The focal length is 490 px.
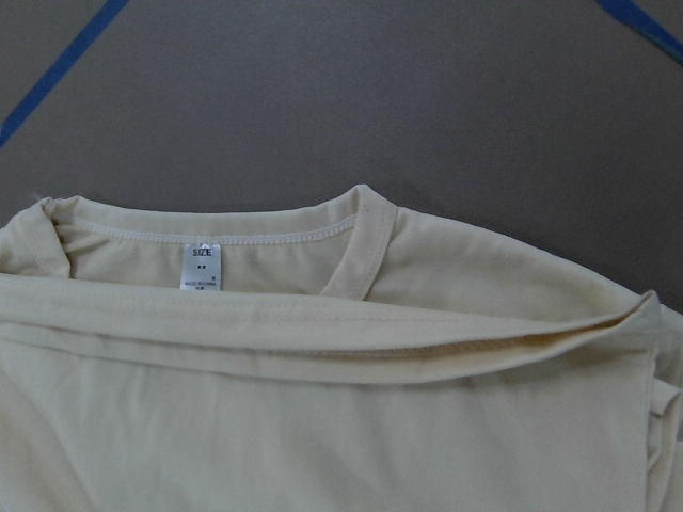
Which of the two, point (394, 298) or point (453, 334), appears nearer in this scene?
point (453, 334)

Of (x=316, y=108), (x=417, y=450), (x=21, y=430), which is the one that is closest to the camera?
(x=417, y=450)

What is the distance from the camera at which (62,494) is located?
255 millimetres

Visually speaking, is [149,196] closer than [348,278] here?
No

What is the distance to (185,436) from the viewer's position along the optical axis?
0.808 ft

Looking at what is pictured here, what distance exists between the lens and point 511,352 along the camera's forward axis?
0.206 meters

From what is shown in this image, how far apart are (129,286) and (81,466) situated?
0.318ft

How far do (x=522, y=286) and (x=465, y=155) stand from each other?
64 millimetres

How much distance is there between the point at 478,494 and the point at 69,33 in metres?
0.315

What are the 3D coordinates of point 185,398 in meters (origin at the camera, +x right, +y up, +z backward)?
(-0.080, -0.073, -0.249)

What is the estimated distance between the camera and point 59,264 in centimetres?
26.8

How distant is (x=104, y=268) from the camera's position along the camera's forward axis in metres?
0.263

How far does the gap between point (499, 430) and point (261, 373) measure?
0.366 feet

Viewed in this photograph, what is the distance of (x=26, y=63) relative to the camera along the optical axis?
0.912 ft

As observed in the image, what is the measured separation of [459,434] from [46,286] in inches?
8.81

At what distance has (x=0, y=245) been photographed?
0.911 feet

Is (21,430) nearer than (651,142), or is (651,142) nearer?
(651,142)

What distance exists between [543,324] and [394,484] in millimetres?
98

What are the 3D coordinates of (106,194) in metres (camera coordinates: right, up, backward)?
(-0.127, 0.032, -0.265)

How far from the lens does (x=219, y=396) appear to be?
0.804ft

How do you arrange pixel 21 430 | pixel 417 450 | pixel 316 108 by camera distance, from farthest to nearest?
pixel 21 430 → pixel 316 108 → pixel 417 450

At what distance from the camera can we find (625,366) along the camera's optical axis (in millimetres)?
197

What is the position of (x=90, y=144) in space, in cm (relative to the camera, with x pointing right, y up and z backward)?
(-13.7, 6.0, -26.8)
